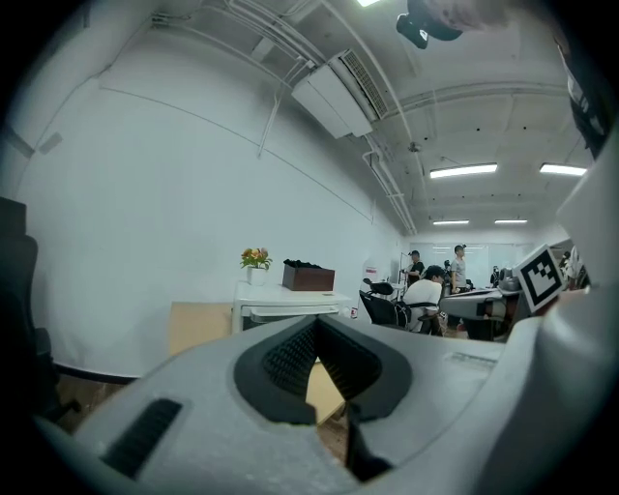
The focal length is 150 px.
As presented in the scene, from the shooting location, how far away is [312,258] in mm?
1716

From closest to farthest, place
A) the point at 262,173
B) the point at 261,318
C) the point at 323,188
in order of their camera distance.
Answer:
the point at 261,318, the point at 262,173, the point at 323,188

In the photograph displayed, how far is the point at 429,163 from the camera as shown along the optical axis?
267.4 cm

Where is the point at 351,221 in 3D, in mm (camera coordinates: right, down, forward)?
(637, -391, 2409)

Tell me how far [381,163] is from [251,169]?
199.4cm

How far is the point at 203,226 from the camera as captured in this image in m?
0.90

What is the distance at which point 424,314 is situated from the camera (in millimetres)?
1206

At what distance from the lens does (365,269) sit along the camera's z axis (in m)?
2.74

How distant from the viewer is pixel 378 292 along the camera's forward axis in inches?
51.40

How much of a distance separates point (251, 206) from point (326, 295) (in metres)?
1.00

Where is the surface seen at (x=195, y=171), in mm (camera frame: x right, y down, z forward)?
(-865, -538, 829)

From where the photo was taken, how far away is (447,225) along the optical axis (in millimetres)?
4678

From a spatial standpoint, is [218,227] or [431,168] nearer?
[218,227]

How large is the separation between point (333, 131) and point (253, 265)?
6.678 ft

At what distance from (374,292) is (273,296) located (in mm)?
1191

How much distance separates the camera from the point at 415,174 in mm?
3282

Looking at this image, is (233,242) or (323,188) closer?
(233,242)

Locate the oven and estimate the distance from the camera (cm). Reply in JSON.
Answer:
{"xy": [289, 307], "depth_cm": 42.2}
